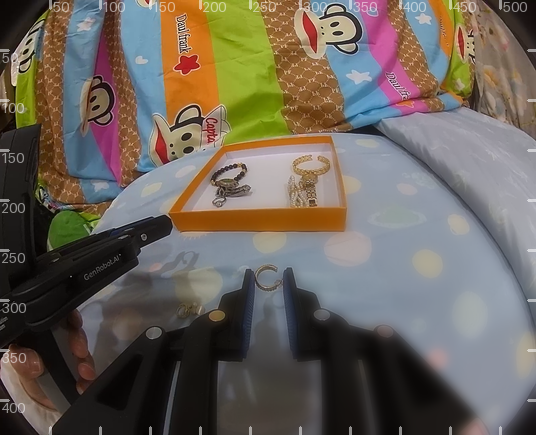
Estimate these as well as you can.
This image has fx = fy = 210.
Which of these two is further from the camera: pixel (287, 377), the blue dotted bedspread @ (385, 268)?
The blue dotted bedspread @ (385, 268).
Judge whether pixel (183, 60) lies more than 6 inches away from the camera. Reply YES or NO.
YES.
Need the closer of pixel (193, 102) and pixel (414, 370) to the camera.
Pixel (414, 370).
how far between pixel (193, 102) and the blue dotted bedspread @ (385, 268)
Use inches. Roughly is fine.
About 20 inches.
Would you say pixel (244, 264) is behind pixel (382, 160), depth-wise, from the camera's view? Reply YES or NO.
NO.
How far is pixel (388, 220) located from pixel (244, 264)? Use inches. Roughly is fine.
About 6 inches.
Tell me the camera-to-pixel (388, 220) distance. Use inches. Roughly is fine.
About 8 inches.
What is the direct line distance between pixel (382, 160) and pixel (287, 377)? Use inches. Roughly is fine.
About 13 inches.
